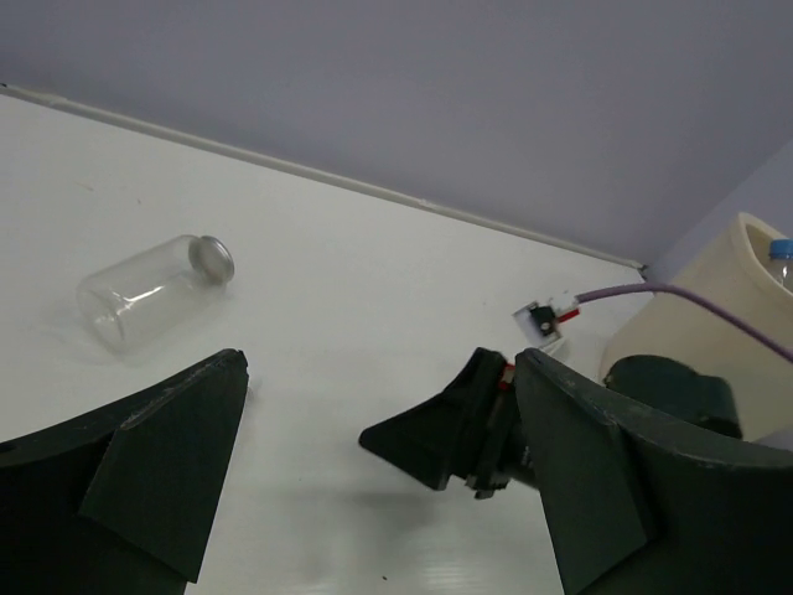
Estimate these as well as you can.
What's the lateral misalignment of the bottle near (144, 294) relative to the jaws?
=> 226 mm to the left
Quick check: fingertips to the bottle near (144, 294), along the approach axis, how far?
=> Around 202 mm
